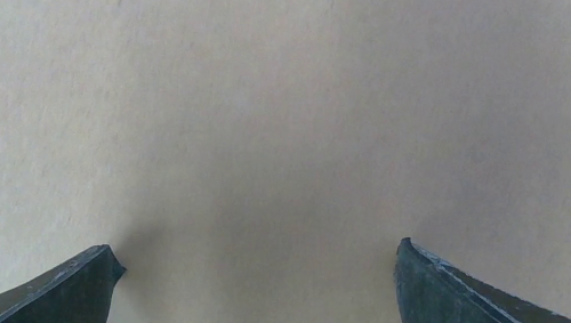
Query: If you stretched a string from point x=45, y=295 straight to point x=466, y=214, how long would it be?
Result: 137 millimeters
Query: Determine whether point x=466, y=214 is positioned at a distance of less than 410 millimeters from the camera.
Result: yes
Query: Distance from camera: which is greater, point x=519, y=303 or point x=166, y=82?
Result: point x=166, y=82
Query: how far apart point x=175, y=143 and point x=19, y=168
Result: 52 millimeters
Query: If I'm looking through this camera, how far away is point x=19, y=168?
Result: 157 millimeters
